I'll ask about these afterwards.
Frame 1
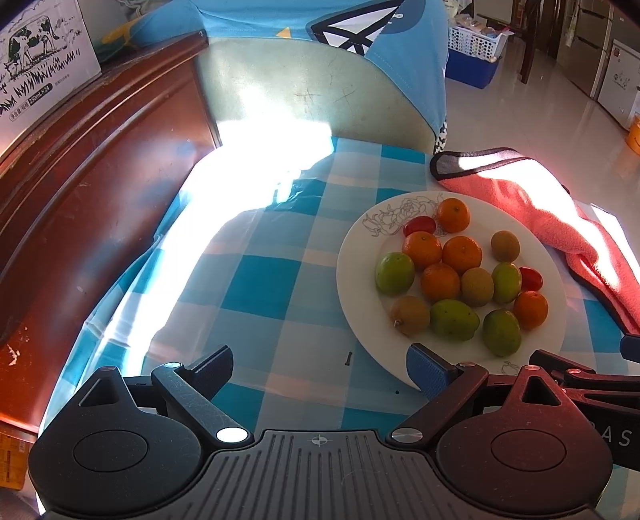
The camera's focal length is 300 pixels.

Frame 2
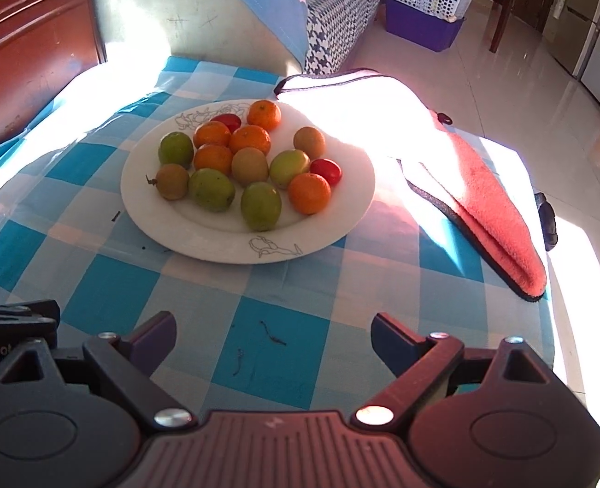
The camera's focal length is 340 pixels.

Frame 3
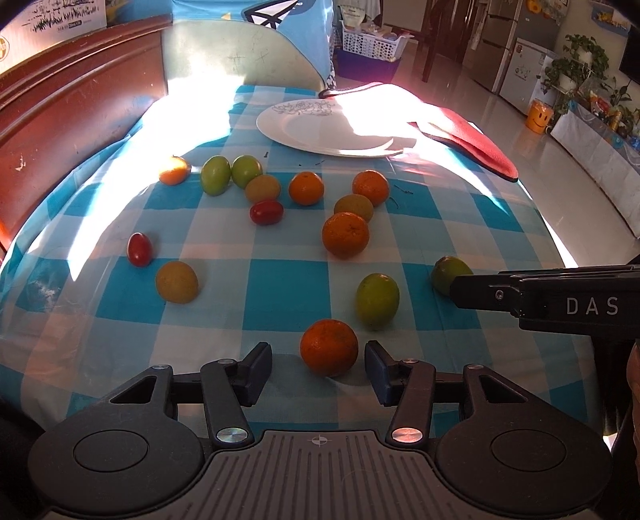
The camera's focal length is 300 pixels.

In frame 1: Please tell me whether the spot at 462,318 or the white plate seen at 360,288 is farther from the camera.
the white plate seen at 360,288
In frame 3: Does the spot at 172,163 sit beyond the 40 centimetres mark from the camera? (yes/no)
no
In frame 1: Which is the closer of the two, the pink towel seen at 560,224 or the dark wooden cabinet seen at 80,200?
the dark wooden cabinet
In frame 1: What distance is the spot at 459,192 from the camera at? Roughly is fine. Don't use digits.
twenty-nine centimetres
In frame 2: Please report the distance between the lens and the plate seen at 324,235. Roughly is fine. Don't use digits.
twenty-two centimetres
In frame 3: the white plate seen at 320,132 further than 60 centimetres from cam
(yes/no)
no
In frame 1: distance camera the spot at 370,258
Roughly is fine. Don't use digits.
twenty-four centimetres
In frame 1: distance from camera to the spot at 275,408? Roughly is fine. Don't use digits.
nineteen centimetres
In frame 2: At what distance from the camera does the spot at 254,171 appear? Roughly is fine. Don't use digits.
twenty-five centimetres
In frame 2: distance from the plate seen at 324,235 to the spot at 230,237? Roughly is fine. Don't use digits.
six centimetres
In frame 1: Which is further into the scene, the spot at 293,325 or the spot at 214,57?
the spot at 214,57
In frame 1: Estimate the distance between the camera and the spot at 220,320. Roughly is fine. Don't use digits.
twenty-three centimetres
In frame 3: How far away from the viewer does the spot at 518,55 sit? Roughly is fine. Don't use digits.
one hundred seventy-four centimetres
